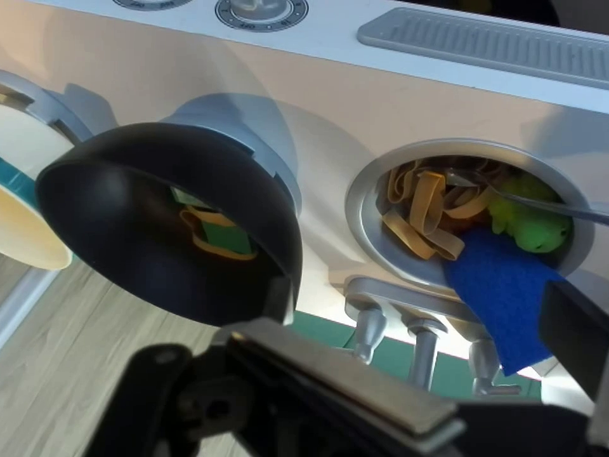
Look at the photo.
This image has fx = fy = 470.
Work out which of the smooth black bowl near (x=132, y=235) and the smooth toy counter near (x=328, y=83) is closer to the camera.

smooth toy counter

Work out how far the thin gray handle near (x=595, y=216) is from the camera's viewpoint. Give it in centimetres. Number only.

26

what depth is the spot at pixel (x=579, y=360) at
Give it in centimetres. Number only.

13

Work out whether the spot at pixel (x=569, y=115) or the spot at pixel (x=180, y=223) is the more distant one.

spot at pixel (x=180, y=223)

